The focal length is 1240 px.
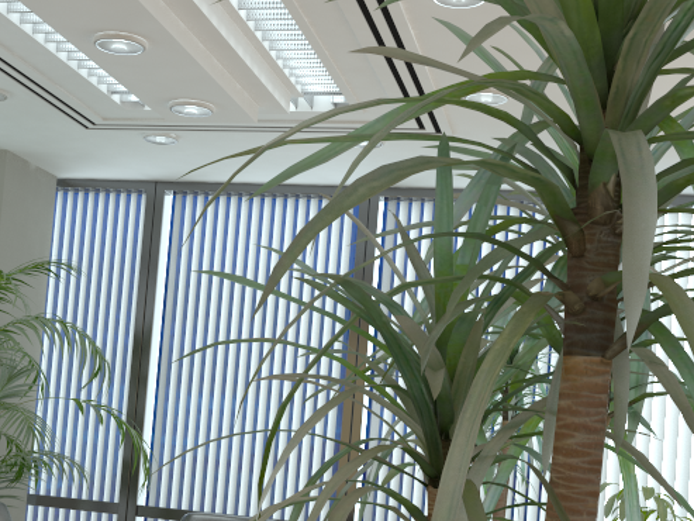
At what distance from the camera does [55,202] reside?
29.4ft

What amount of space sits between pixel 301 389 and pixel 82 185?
85.2 inches

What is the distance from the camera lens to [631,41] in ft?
3.76

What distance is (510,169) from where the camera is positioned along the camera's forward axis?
110cm

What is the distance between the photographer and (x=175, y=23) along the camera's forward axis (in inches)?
195

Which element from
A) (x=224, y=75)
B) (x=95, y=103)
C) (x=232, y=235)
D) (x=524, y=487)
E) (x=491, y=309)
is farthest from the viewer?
(x=232, y=235)

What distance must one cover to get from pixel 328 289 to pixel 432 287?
264 millimetres

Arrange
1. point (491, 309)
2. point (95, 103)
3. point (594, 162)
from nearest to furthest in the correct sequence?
1. point (594, 162)
2. point (491, 309)
3. point (95, 103)

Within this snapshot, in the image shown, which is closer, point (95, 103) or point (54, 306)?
point (95, 103)

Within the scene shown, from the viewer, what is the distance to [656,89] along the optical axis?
5882 mm

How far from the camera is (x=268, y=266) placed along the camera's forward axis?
8.60 m

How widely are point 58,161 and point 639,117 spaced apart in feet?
24.4

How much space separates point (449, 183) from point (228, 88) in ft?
15.0

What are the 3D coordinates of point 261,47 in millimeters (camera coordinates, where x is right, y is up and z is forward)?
(-388, 944, 5611)

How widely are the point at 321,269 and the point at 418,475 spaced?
1.53 meters

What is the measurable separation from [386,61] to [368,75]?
0.26m

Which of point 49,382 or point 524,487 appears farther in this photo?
point 49,382

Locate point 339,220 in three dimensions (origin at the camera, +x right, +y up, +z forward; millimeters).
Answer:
(-54, 267, 8488)

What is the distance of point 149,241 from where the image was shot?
8.62 metres

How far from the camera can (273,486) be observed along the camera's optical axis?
27.4 feet

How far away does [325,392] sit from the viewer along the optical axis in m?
8.31

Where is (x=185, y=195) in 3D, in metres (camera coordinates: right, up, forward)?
(-1.15, 0.46, 8.79)

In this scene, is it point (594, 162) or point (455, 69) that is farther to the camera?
point (455, 69)
